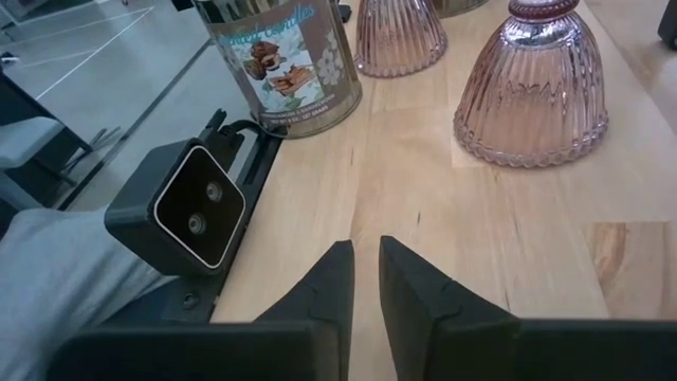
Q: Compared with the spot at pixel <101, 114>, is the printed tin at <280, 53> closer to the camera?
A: Yes.
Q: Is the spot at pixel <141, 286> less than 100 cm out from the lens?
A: Yes.
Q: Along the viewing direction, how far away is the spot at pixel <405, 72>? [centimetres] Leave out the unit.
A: 23.6
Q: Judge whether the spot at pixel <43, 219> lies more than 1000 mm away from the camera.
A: No.
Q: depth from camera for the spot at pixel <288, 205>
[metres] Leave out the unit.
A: 0.186
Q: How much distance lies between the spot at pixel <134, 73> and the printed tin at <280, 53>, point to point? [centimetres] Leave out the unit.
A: 310.3
